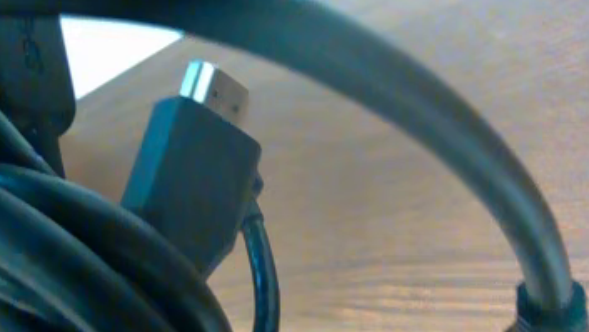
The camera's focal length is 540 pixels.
**Report the point-to-point distance between the point at (115,179) and the point at (99,32). Measure in millimetres. Digits only.**
229

**Is the point at (301,236) nearer than 240 mm to the camera or not? (Y/N)**
N

**please estimate depth for the point at (426,267)
Measure in millimetres. Digits only.**
444

**What distance is the point at (5,229) from the camera at (millimetres)? Digits only.**
59

**Can you tell how far the point at (301,184) is from the camera (millimetres)? Digits only.**
562

**What depth would a depth sensor at the camera report for the point at (115,179) (millimetres)? Digits only.**
820

**Depth estimate for the point at (99,32), please. Measure in millimetres. Digits only.**
821

**The point at (301,236) to the point at (426,267), how far (millimetres)? Digits only.**
137

